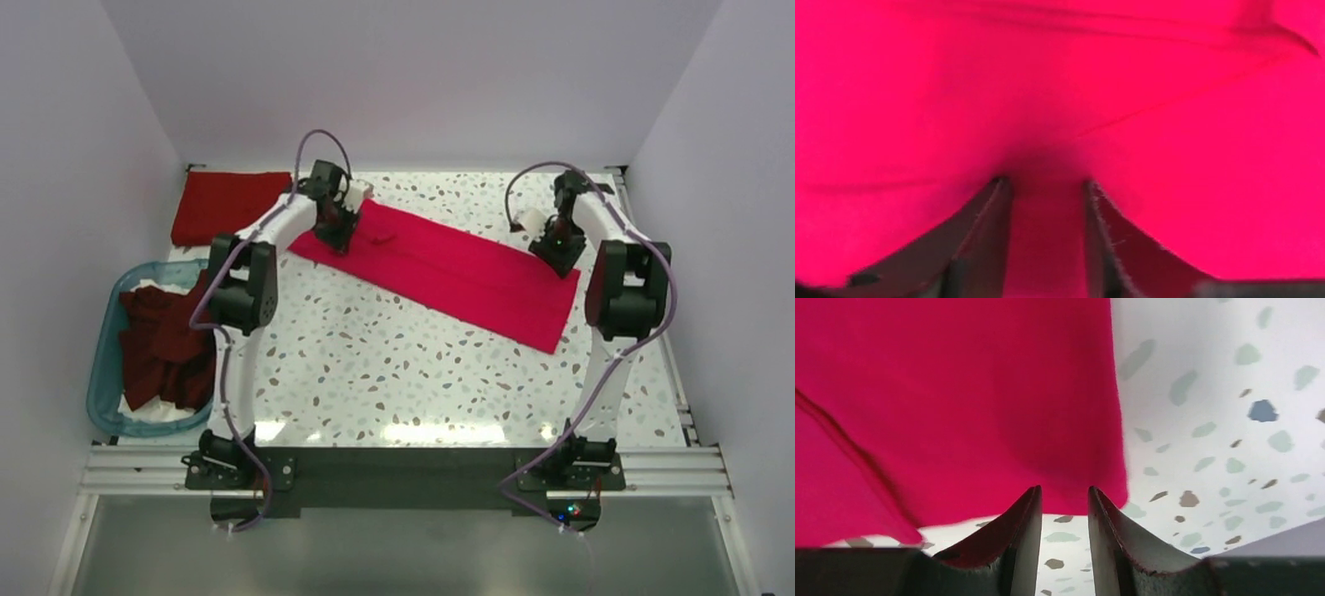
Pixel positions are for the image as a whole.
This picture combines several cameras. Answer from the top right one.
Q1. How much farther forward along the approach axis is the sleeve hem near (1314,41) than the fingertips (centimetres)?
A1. 2.3

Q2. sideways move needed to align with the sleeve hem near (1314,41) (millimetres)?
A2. right by 82

